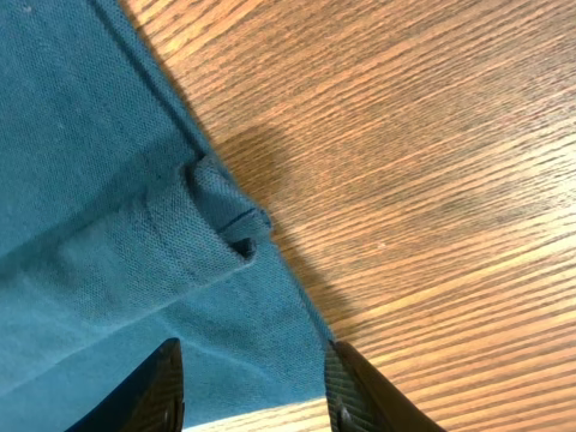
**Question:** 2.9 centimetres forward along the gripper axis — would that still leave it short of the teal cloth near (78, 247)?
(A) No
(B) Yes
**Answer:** (B) Yes

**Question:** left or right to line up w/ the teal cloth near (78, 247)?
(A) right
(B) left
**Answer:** (B) left

